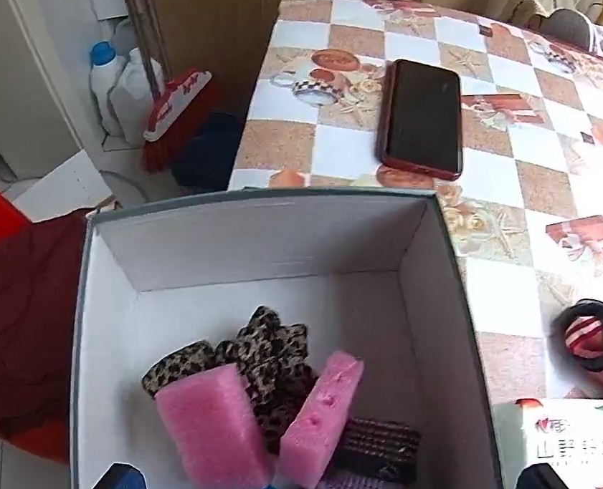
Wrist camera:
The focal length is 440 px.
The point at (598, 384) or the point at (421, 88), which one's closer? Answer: the point at (598, 384)
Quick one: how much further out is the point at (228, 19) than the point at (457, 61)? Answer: 383 millimeters
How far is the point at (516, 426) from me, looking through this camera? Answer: 221 millimeters
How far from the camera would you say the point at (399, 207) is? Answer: 261 millimeters
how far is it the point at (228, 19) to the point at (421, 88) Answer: 611 millimeters
